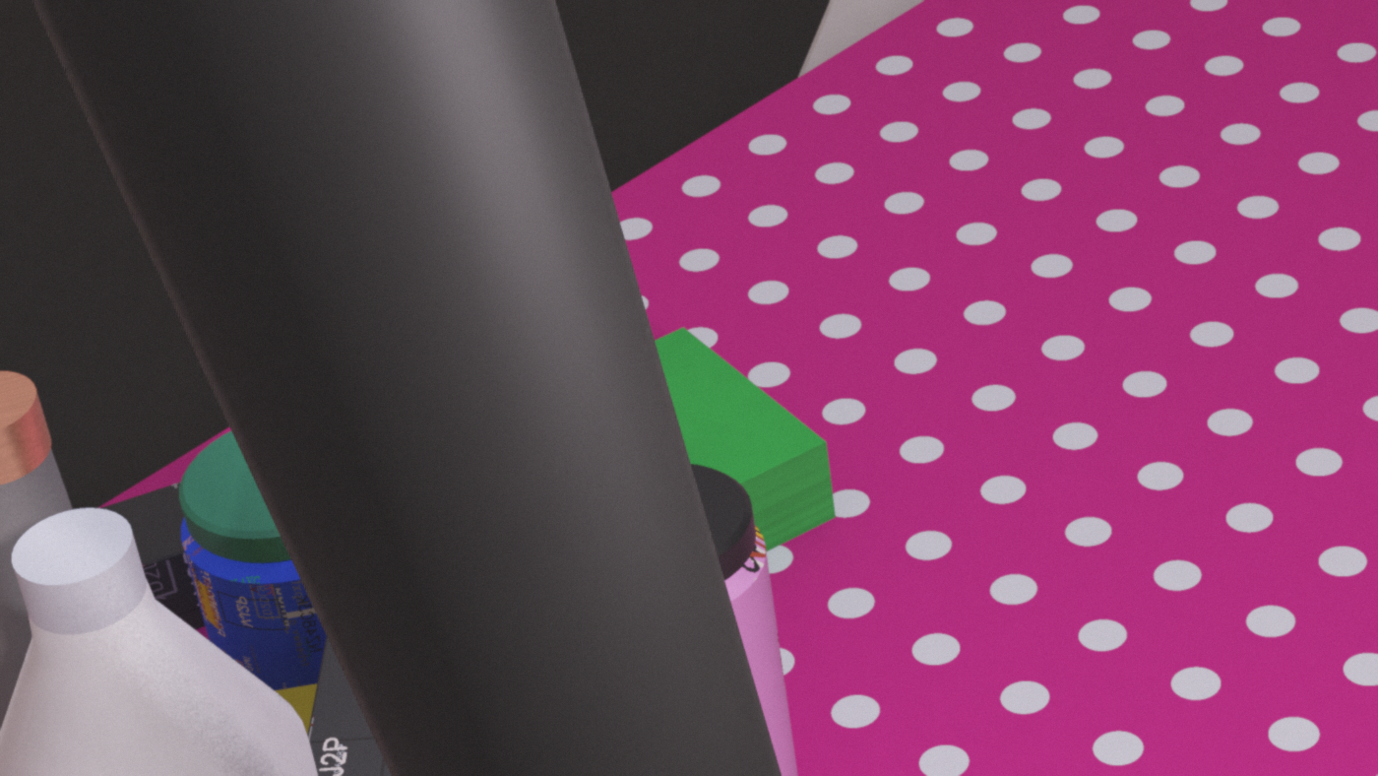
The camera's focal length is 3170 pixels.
Is it point (x=729, y=549) or point (x=767, y=248) that's farther from the camera?
point (x=767, y=248)
Please determine how far apart point (x=706, y=498) and point (x=153, y=618) are.
approx. 30.1 centimeters
From where this photo was taken, how far away is point (x=1154, y=651)?
approx. 116.9 centimeters
What's the distance from my viewpoint to point (x=153, y=618)?
approx. 79.1 centimeters
